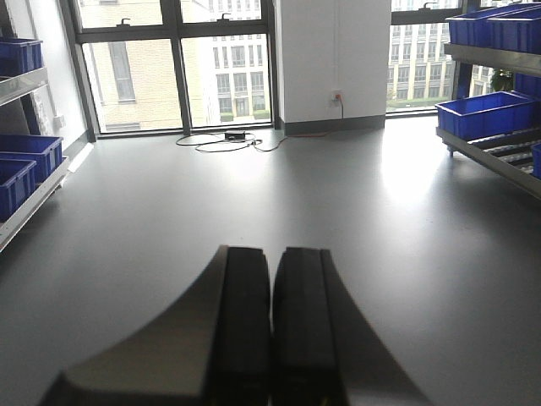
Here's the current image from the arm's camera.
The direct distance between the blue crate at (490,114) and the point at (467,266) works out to 1.24 m.
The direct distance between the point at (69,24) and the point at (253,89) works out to 1.53 m.
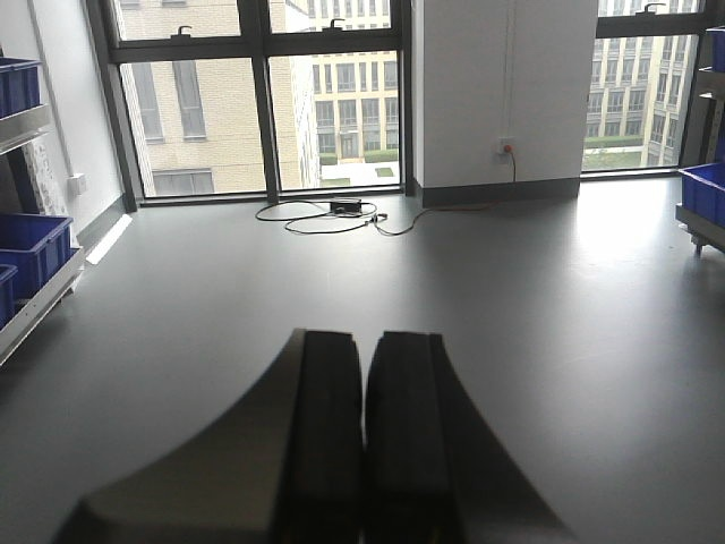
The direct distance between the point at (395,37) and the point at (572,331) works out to 1.94 m.
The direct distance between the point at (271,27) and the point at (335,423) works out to 3.24 m.
